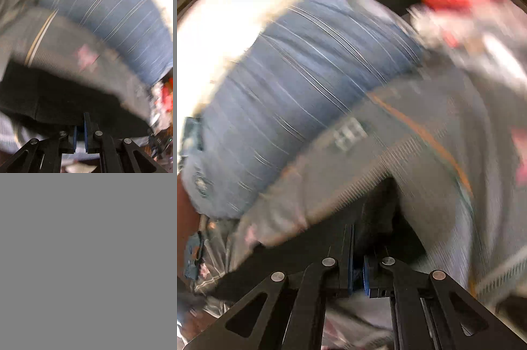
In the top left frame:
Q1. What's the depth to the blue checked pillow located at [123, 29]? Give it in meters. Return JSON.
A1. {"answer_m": 0.383}

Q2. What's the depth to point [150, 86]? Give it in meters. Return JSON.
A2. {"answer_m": 0.740}

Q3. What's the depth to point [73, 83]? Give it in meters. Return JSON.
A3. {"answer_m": 0.197}

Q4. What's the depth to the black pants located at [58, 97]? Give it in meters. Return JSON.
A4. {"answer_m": 0.164}

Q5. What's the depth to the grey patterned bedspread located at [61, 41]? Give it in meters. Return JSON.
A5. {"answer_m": 0.222}

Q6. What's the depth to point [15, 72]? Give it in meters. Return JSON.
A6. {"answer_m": 0.130}

